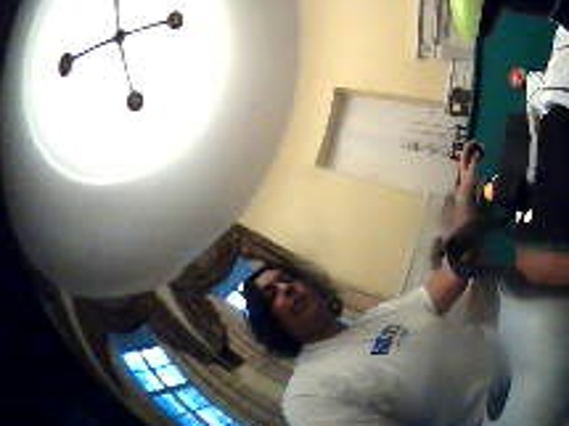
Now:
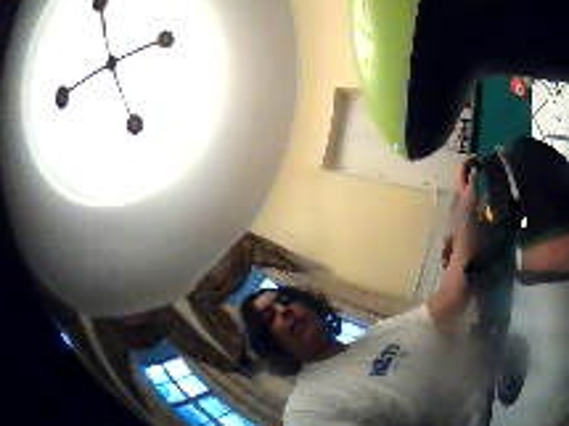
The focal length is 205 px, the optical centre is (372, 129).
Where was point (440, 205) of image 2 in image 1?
[432, 207]
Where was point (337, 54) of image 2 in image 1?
[339, 54]
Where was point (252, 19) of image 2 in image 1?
[260, 13]
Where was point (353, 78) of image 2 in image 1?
[352, 77]
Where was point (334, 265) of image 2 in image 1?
[323, 262]
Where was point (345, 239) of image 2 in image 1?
[335, 237]
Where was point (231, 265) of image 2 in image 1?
[217, 256]
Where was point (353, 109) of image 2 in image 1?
[349, 109]
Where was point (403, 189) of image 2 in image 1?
[396, 191]
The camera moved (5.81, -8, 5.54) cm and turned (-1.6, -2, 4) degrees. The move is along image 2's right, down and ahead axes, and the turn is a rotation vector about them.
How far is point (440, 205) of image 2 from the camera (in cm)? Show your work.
Same point in image 1: (432, 207)
Lens distortion: small
With the camera's turn undone = (432, 207) rotated by (1.6, 2, -4) degrees = (444, 197)
Disparity in y = 197 − 205 = -8 px, too small to triangulate
Depth ≈ 262.4 cm
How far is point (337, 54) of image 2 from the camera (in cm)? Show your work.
Same point in image 1: (339, 54)
Lens distortion: small
With the camera's turn undone = (339, 54) rotated by (1.6, 2, -4) degrees = (341, 50)
Disparity in x = 341 − 337 = 4 px, too small to triangulate
Depth ≈ 352.1 cm
